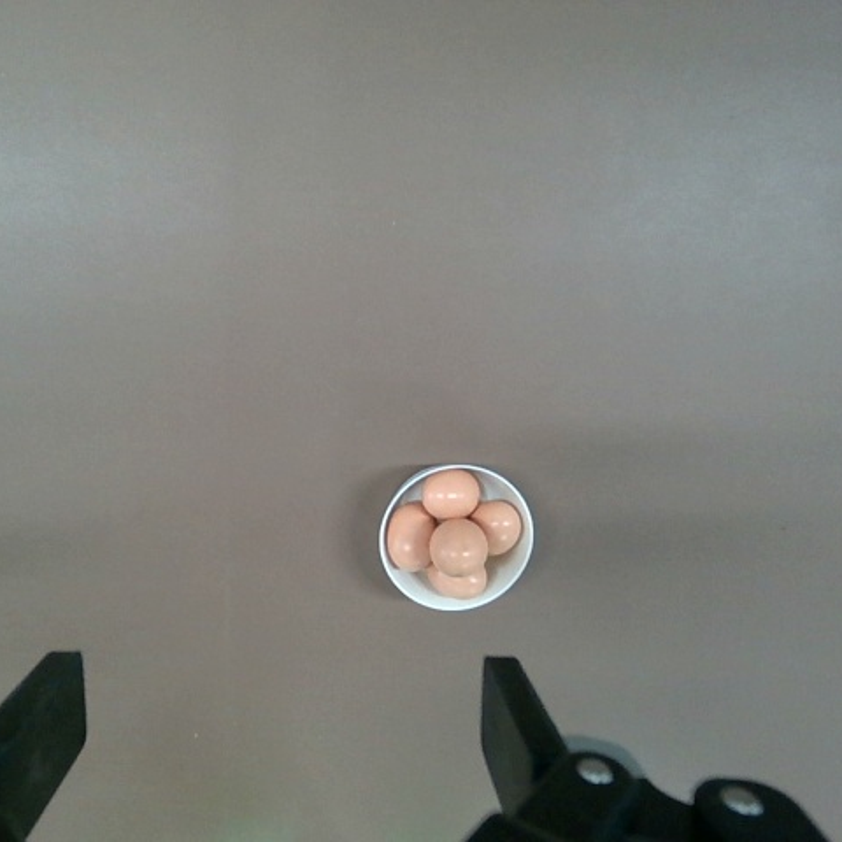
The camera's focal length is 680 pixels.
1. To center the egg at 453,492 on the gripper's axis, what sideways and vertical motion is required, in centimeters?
Right by 10.4 cm, down by 3.2 cm
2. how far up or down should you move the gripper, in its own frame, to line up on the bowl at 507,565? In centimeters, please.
Down by 9.5 cm
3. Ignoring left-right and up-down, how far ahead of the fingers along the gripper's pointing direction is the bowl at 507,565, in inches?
14.2 in
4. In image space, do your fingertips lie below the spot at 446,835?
No
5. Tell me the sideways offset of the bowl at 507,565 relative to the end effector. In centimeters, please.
Right by 15.1 cm
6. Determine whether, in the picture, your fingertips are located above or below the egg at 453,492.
Below
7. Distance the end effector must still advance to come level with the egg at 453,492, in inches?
13.7 in
